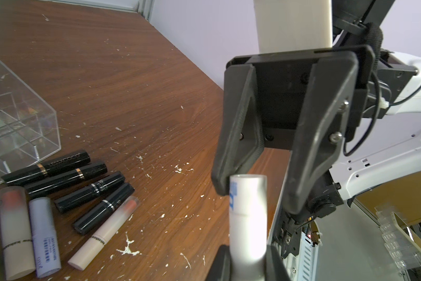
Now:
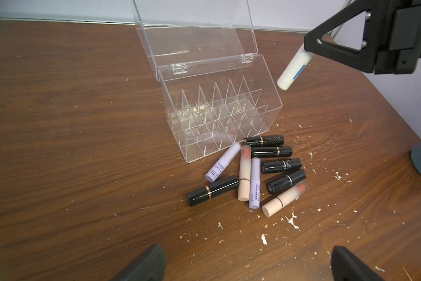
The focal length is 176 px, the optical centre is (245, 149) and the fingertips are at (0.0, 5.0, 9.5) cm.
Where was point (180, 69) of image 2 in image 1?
out of view
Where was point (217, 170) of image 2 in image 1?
out of view
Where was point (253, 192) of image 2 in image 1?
[41, 253]
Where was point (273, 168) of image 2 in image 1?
[78, 200]
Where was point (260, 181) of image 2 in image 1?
[54, 229]
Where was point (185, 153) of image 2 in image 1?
out of view
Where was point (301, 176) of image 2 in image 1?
[128, 191]
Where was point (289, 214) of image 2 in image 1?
[122, 244]
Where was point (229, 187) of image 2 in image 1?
out of view
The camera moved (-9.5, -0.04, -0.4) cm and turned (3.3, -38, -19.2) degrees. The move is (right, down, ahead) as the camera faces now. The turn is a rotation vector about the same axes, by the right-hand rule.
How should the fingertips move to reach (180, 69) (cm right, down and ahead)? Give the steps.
Match in image 1: out of view, so can't triangulate
Depth by eye ≈ 25.8 cm
Right of the camera ≈ -9.6 cm
Down from the camera ≈ -11.0 cm
From the fingertips = (right, down, depth) − fingertips = (-9.6, -11.0, 25.8) − (0.0, 5.0, 9.5) = (-9.6, -16.0, 16.3) cm
Is that point where the fingertips would close? no
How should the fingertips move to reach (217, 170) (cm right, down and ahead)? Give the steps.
Match in image 1: out of view, so can't triangulate
Depth by eye ≈ 28.4 cm
Right of the camera ≈ -4.5 cm
Down from the camera ≈ 3.1 cm
From the fingertips = (right, down, depth) − fingertips = (-4.5, 3.1, 28.4) − (0.0, 5.0, 9.5) = (-4.5, -1.9, 18.9) cm
Is that point where the fingertips would close? no
